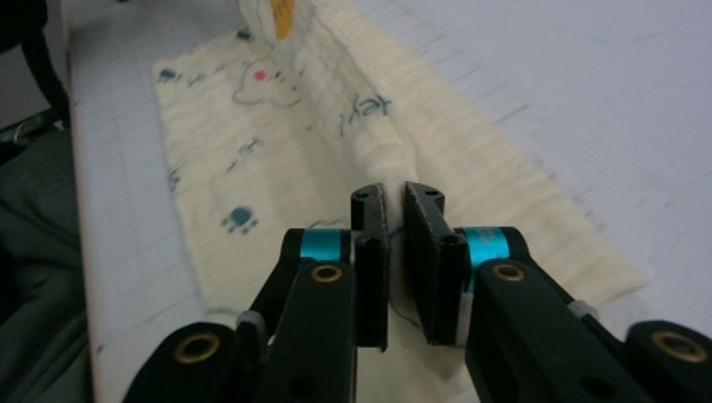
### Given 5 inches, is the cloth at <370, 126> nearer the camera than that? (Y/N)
N

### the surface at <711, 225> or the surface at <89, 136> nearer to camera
the surface at <711, 225>

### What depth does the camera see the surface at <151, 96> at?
10.2 inches

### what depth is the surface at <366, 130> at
6.2 inches

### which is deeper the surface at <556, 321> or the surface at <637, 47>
the surface at <637, 47>

